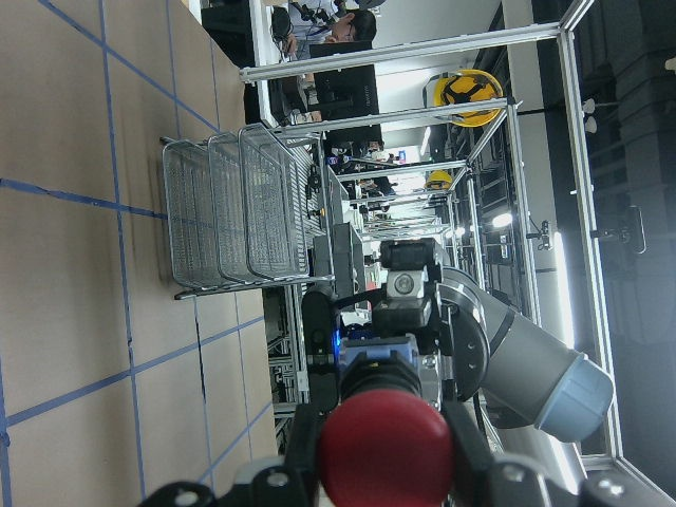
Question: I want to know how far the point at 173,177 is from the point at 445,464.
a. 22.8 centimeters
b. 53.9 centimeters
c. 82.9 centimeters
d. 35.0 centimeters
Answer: c

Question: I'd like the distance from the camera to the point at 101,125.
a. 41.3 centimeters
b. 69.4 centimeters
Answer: b

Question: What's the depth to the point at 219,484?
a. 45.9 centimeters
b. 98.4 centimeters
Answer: b

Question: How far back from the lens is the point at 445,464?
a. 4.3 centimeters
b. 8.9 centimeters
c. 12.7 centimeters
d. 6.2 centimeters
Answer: c

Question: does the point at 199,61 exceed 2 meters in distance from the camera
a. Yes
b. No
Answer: b

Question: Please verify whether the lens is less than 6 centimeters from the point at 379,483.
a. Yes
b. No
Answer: b

